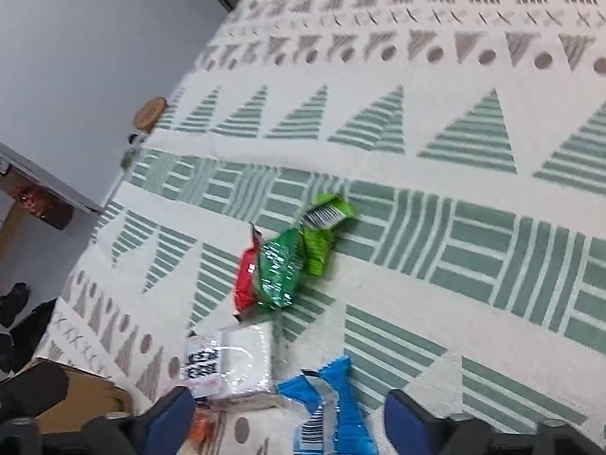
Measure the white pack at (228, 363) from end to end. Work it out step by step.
Actual span ≈ 5.3 cm
Endpoints: (227, 327), (230, 409)
Apparent span = √((230 − 227)² + (409 − 327)²) = 82 px
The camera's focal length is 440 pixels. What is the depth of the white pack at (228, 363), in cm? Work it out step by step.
Depth = focal length × actual span / apparent span = 440 × 5.3 / 82 = 28.4 cm
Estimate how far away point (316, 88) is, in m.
0.37
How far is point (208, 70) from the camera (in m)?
0.51
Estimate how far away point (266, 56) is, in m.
0.44
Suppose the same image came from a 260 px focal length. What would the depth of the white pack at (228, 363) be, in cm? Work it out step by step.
Depth = focal length × actual span / apparent span = 260 × 5.3 / 82 = 16.8 cm
